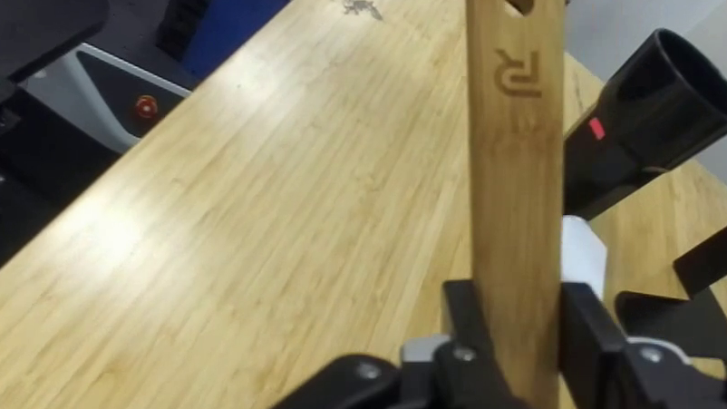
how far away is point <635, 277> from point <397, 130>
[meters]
0.214 meters
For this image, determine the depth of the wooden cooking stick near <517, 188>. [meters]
0.154 meters
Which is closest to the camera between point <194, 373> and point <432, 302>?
point <194, 373>
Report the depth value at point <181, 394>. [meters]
0.246 meters
